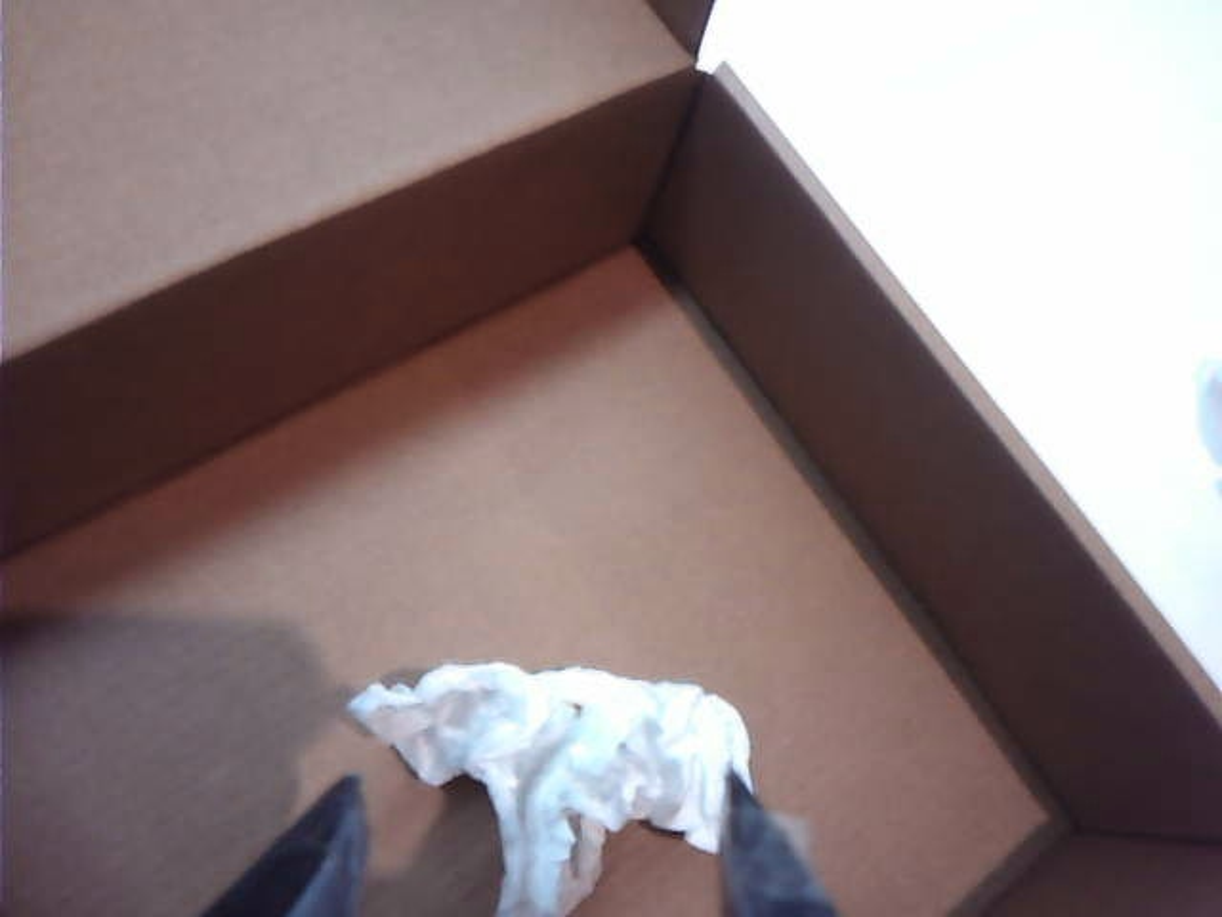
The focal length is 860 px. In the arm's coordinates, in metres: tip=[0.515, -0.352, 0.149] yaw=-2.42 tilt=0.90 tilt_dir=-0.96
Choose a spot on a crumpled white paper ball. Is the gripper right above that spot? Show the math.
Crumpled white paper ball: at (562, 749)
Spot straight below the gripper: (521, 811)
Error right in the picture ~ 0.007 m
Error up in the picture ~ 0.010 m
Picture right, in the arm's axes = (cos(yaw), sin(yaw)) = (cos(-2.42), sin(-2.42)) = (-0.751, -0.661)
Picture up, in the arm's axes = (-sin(yaw), cos(yaw)) = (0.661, -0.751)
Move = error right * picture right + error up * picture up = 0.007 * (-0.751, -0.661) + 0.010 * (0.661, -0.751) = (0.001, -0.012) m
New position = tip + move = (0.515, -0.352) + (0.001, -0.012) = (0.516, -0.364) m
Length of the move = sqrt(0.001**2 + (-0.012)**2) = 0.012 m
Lined up (within 0.02 m)? 0.012 < 0.02, so yes
